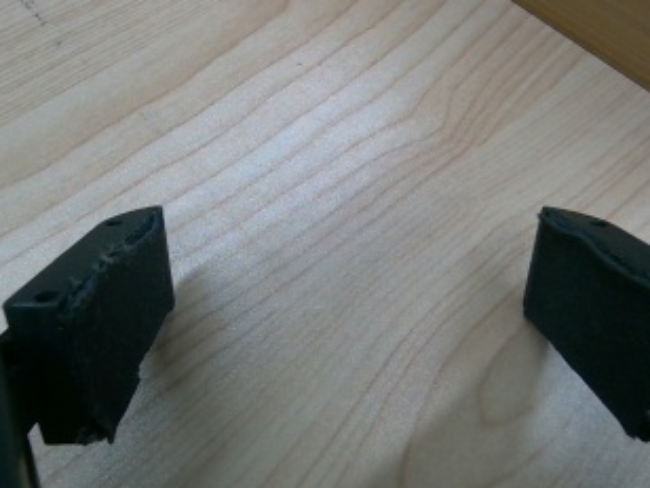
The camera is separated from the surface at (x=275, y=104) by 4.9 inches.
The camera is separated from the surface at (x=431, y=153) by 4.6 inches.
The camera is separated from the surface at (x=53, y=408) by 2.5 inches.
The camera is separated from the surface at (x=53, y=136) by 4.6 inches.
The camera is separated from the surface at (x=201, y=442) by 3.5 inches.
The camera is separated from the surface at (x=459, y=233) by 4.3 inches.
